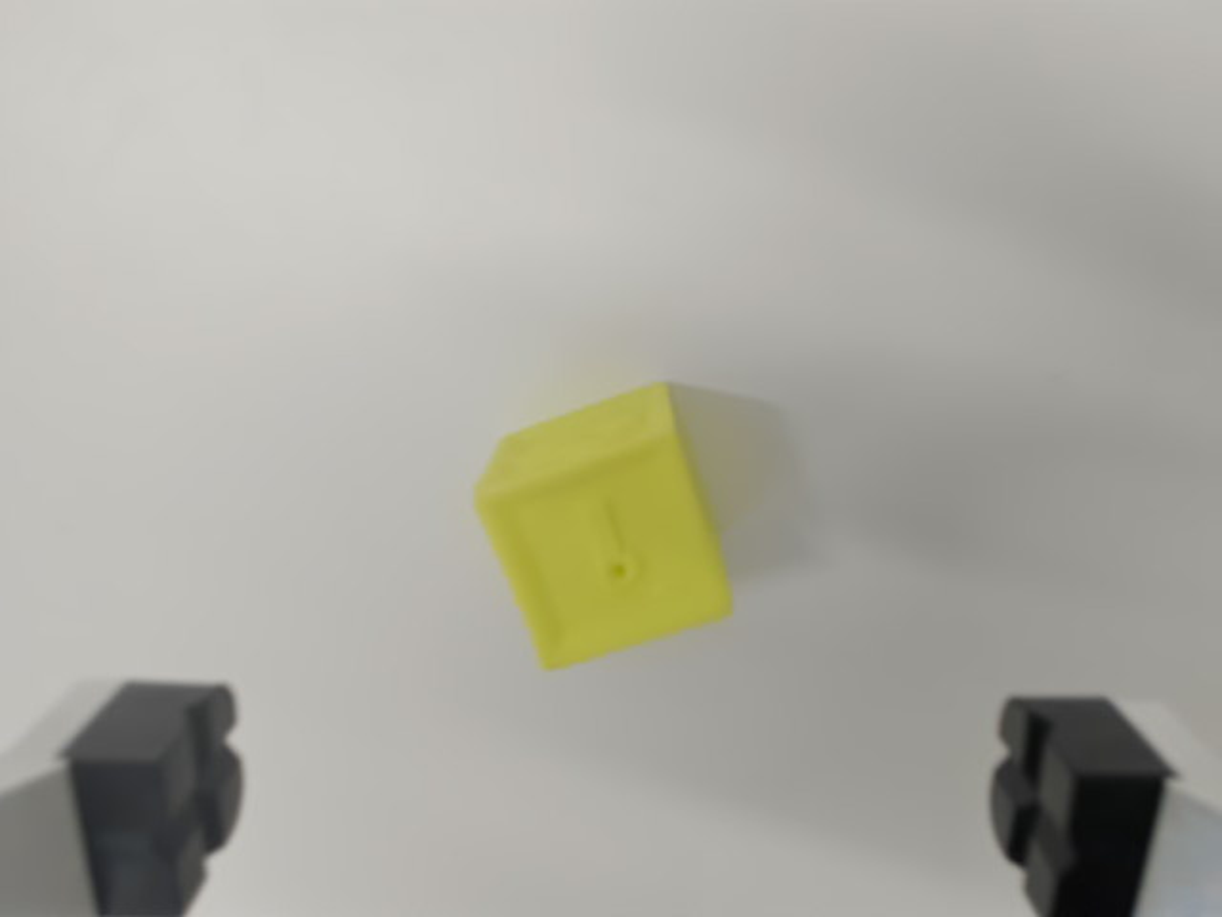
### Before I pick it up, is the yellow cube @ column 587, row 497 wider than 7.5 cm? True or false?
False.

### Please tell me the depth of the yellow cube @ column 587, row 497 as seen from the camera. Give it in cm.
It's about 24.1 cm away.

